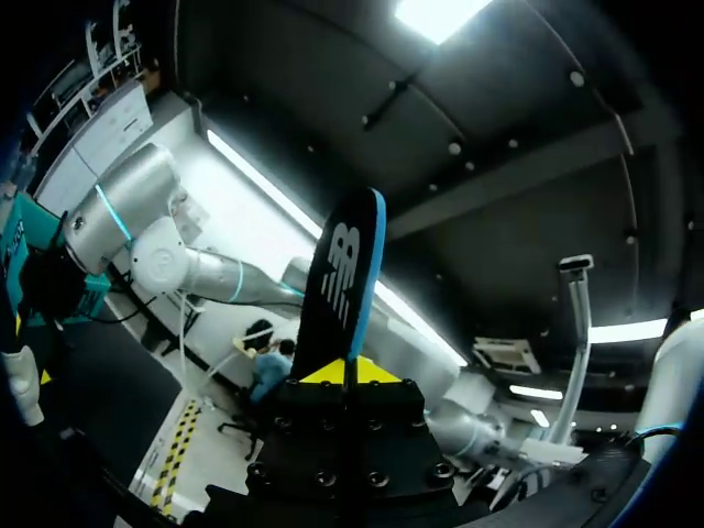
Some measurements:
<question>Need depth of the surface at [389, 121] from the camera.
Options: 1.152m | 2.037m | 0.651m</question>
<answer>2.037m</answer>
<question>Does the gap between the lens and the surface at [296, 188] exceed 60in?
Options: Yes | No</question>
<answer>Yes</answer>
